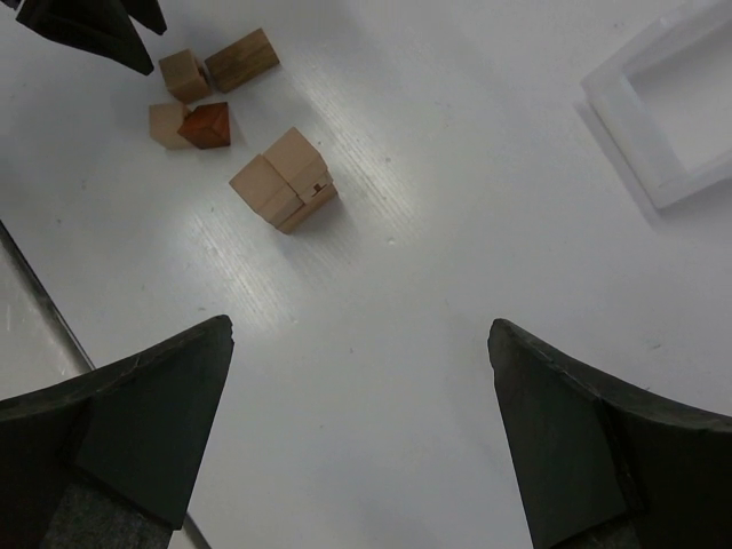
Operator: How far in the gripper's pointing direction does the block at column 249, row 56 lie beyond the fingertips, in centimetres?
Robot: About 31.8 cm.
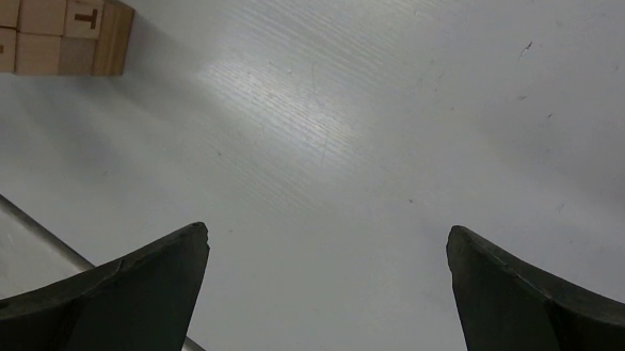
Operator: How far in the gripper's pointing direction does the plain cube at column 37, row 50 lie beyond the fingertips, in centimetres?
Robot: About 17.0 cm.
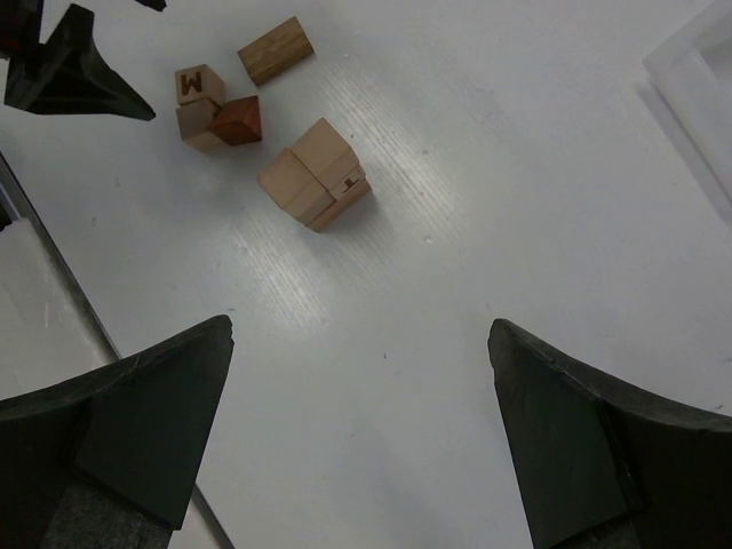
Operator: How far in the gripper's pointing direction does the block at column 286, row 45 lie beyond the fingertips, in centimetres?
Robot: About 30.8 cm.
